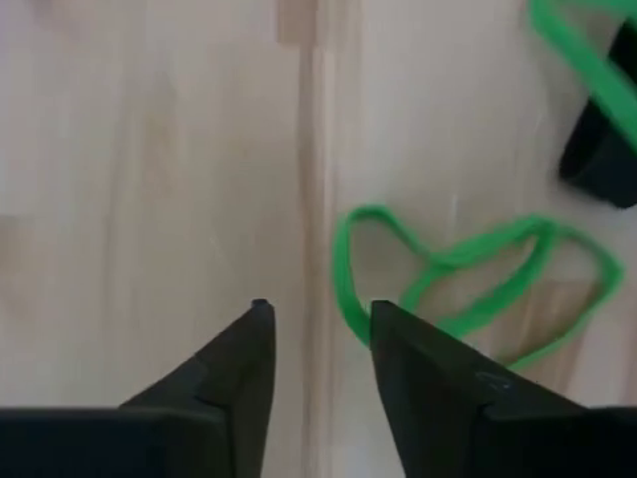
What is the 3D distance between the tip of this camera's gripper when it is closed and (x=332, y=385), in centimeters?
3.1

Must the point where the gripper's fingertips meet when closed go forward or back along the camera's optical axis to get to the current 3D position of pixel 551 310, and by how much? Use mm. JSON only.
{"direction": "forward", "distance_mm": 25}

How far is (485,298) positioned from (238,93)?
92 millimetres

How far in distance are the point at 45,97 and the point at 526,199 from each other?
136mm

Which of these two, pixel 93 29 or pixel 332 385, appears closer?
pixel 93 29

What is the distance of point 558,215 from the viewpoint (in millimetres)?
130

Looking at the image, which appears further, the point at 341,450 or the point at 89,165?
the point at 341,450

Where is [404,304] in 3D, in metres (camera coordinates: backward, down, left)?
(-0.129, 0.019, -0.025)

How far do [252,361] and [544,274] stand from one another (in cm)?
9.9

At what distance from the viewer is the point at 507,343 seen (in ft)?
0.441

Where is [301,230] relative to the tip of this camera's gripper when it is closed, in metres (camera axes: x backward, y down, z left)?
(-0.012, -0.023, 0.006)

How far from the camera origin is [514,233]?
129mm

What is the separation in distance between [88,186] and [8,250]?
0.096 feet

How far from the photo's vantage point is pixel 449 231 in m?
0.127

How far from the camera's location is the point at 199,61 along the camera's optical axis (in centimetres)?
11.3

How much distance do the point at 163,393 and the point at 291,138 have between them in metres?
0.078

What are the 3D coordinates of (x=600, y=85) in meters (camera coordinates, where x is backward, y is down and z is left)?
(-0.111, -0.038, -0.069)

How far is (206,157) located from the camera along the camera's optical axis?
0.381 feet

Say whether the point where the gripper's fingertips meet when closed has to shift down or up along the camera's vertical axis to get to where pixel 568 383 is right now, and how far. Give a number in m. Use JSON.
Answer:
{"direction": "down", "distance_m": 0.025}

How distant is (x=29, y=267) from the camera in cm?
11.4

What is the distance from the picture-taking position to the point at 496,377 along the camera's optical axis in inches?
2.68

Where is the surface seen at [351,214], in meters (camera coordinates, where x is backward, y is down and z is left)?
(-0.123, -0.007, -0.009)

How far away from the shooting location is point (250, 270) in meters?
0.122

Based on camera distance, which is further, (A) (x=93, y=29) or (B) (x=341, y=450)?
(B) (x=341, y=450)
